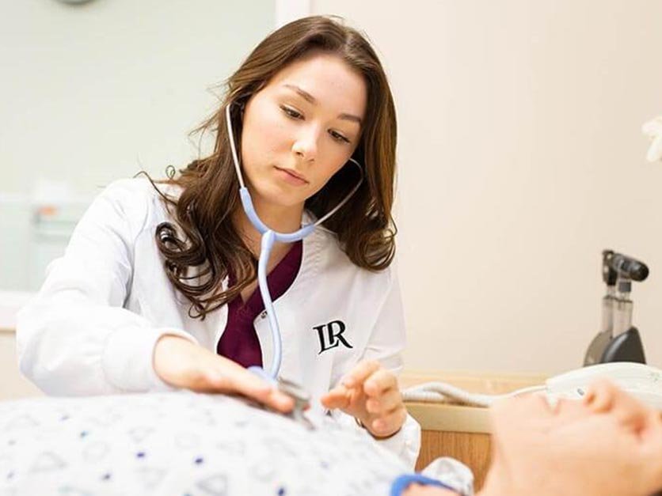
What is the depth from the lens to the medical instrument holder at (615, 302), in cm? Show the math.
Edge pixels: (613, 250), (609, 363)
Physical span parallel to the image plane ≈ 22.8 cm
Span in pixels = sqrt((613 - 609)^2 + (363 - 250)^2) = 113 px
Focal length ≈ 870 px
Depth = focal length * physical span / span in pixels = 870 * 22.8 / 113 = 175.5 cm
